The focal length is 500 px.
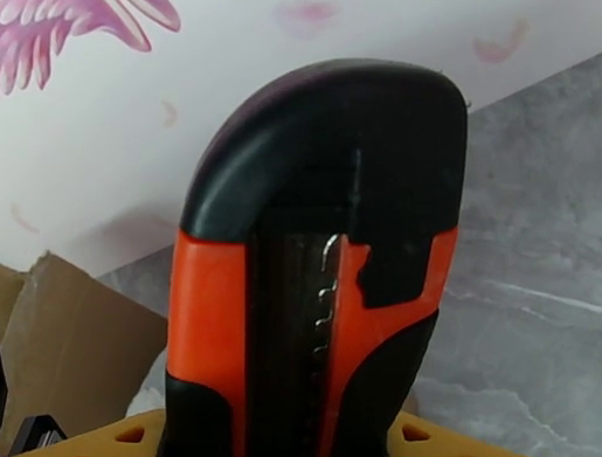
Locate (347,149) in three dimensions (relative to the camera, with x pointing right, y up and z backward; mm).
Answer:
(6, 10, -60)

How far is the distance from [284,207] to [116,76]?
498mm

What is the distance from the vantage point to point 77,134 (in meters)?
0.556

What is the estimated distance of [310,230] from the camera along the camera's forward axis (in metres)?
0.064

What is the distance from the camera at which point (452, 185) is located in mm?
65

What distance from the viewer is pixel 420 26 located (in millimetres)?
447

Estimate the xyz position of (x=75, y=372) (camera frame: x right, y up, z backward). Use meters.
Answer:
(-0.231, -0.155, -0.458)

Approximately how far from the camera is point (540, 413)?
1.102ft

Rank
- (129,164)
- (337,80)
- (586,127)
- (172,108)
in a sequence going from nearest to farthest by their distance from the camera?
(337,80), (586,127), (172,108), (129,164)

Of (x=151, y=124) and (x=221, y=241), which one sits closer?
(x=221, y=241)

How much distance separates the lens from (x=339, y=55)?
0.478 meters

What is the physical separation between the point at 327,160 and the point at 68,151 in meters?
0.604

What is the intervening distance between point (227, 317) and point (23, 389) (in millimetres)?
455

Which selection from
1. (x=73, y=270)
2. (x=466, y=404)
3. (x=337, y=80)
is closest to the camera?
(x=337, y=80)

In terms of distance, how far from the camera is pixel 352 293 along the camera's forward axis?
0.067 meters

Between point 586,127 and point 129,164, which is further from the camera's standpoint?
point 129,164

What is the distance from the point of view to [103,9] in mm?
424

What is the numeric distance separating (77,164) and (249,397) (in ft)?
1.992

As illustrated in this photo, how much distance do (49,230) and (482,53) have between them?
2.196 ft

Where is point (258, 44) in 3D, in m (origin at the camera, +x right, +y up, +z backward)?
(-0.040, 0.181, -0.466)

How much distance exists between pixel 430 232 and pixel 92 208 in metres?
0.682

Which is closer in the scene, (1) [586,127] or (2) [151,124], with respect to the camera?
(1) [586,127]

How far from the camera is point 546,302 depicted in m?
0.381
